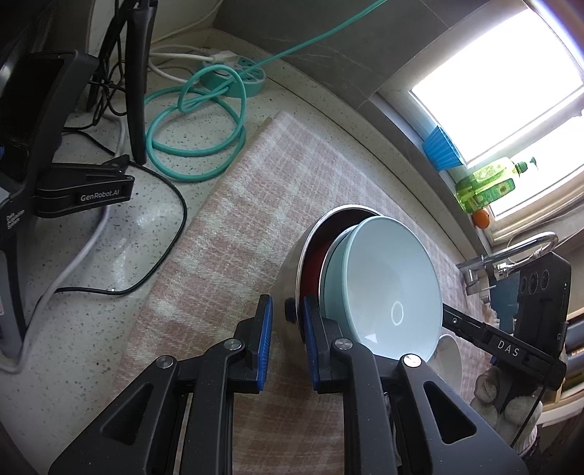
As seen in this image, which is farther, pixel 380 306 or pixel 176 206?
pixel 176 206

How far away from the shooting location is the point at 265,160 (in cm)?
22.2

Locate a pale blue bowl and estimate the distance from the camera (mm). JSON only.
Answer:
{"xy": [387, 288], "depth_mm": 150}

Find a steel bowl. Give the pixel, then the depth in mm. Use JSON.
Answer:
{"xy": [292, 288], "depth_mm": 120}

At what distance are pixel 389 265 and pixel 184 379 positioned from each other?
15.0 cm

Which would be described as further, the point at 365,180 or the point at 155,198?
the point at 365,180

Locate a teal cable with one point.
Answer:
(196,152)

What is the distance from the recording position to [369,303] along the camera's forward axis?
0.137 metres

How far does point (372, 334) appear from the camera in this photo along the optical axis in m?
0.128

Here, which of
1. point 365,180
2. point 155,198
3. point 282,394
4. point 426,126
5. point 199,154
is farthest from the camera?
point 426,126

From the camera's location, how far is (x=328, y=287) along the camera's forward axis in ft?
0.372

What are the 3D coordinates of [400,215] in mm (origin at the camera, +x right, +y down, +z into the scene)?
(193, -47, 347)

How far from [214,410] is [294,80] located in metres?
0.473

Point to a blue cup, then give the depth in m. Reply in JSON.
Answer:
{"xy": [441, 146], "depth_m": 0.382}

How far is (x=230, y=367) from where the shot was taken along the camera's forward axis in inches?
2.68

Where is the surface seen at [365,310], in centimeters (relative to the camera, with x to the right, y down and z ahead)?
(5.0, 4.3, 13.3)

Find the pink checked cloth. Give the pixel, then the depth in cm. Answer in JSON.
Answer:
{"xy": [256, 205], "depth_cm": 20.3}

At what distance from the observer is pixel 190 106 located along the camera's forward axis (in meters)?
0.230

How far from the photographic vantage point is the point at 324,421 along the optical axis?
16.3cm

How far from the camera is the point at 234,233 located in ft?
0.604

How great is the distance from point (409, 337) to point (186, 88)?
0.305 m

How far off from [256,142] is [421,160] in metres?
0.400
